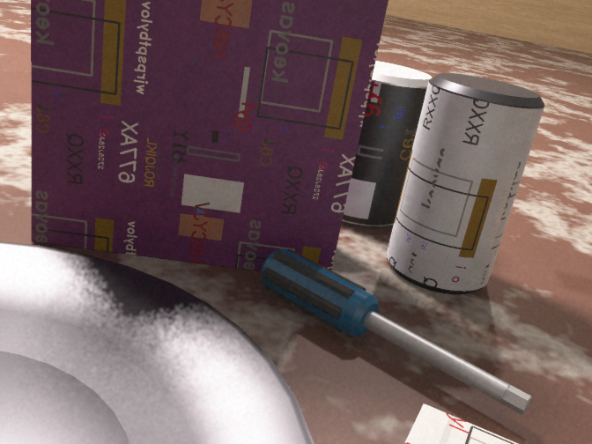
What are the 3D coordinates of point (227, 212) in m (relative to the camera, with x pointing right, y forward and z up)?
(-0.038, 0.345, 0.005)

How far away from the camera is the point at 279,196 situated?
0.342m

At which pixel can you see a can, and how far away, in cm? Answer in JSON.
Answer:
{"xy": [462, 181], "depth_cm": 34.3}

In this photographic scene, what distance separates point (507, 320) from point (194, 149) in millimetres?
202

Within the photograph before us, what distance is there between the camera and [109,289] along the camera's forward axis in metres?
0.280

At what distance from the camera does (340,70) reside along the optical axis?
31.6 centimetres

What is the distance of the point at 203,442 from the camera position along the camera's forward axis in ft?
0.701

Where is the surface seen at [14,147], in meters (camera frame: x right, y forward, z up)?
(-0.220, 0.483, 0.058)

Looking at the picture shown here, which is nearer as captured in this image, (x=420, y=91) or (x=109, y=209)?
(x=109, y=209)

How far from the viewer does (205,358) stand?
247mm

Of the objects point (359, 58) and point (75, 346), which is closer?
point (75, 346)

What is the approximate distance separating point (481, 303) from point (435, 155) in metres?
0.095

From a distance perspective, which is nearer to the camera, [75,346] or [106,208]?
[75,346]

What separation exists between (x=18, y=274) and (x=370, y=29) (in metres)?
0.204

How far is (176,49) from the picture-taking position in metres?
0.309

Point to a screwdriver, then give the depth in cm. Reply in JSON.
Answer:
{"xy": [362, 315], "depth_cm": 30.0}

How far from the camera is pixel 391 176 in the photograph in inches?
16.99

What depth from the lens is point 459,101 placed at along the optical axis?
33.2 centimetres

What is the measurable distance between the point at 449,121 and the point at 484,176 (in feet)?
0.119
